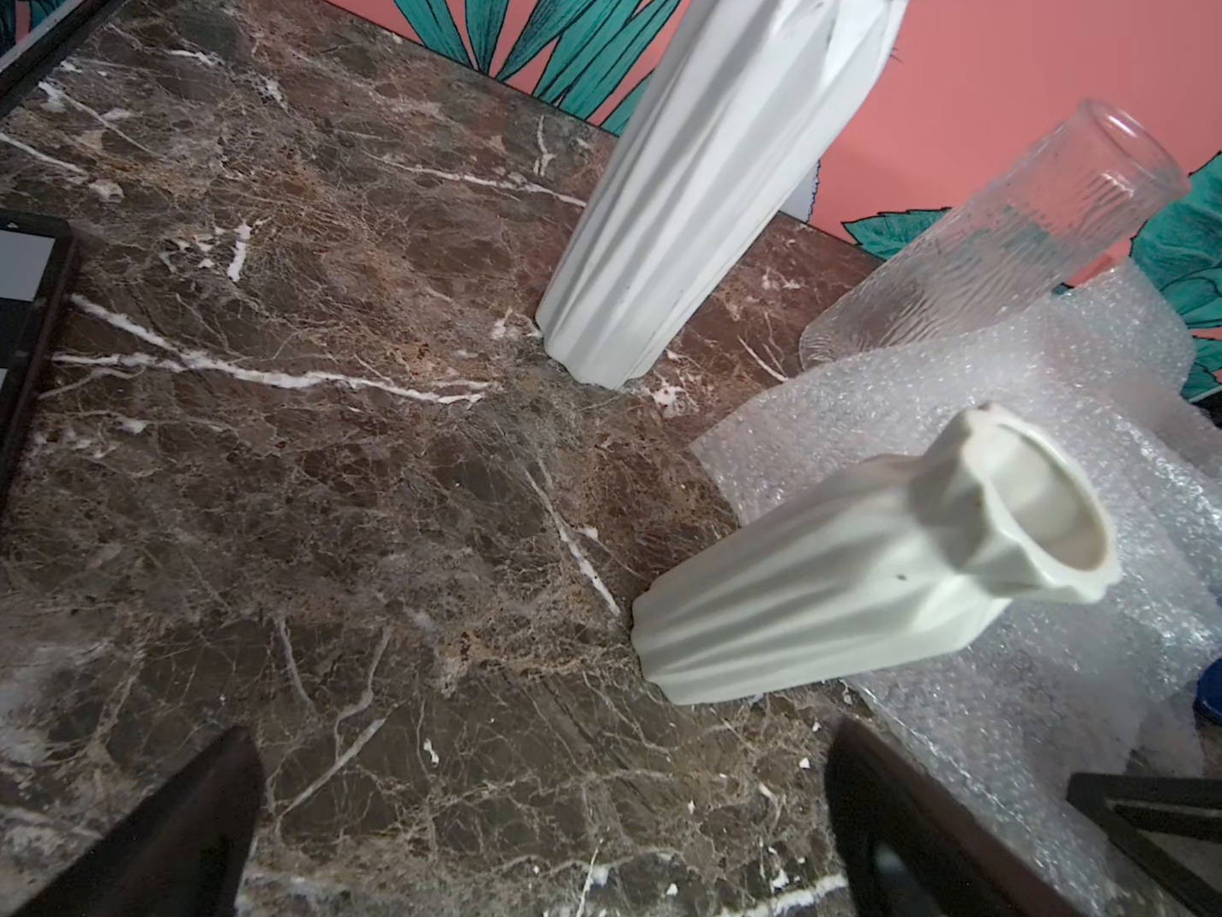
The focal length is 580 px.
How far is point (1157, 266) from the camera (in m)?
0.578
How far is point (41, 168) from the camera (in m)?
0.296
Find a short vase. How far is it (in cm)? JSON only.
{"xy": [845, 570], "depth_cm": 17.5}
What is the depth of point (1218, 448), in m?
0.424
